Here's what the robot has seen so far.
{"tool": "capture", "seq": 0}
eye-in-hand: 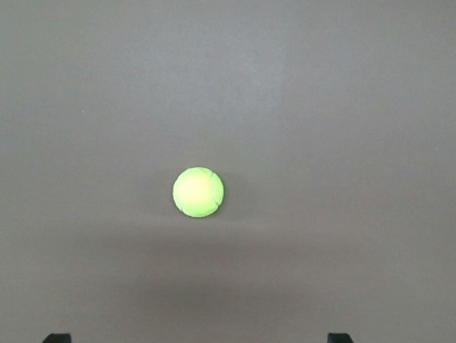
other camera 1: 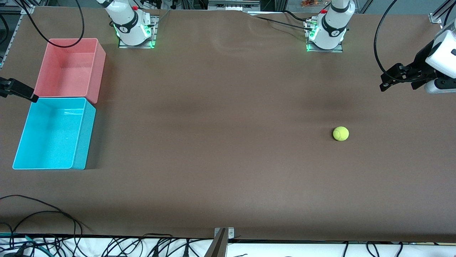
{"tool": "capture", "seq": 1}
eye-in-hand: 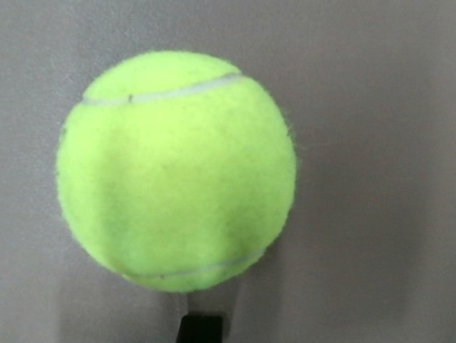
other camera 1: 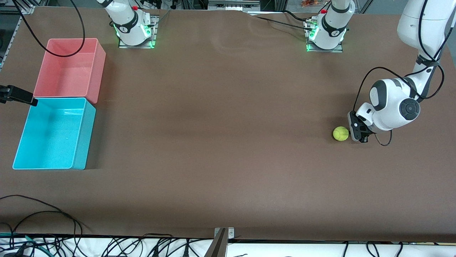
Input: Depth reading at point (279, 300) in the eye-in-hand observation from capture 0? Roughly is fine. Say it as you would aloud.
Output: sixty-one centimetres
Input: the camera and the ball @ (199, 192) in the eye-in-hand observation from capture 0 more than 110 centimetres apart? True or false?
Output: false
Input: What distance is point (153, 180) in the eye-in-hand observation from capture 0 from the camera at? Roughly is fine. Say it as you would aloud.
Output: sixty centimetres
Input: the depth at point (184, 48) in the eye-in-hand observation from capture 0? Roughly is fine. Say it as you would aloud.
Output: fifty-eight centimetres
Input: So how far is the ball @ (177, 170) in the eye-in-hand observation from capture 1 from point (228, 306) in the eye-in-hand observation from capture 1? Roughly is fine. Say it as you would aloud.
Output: seven centimetres
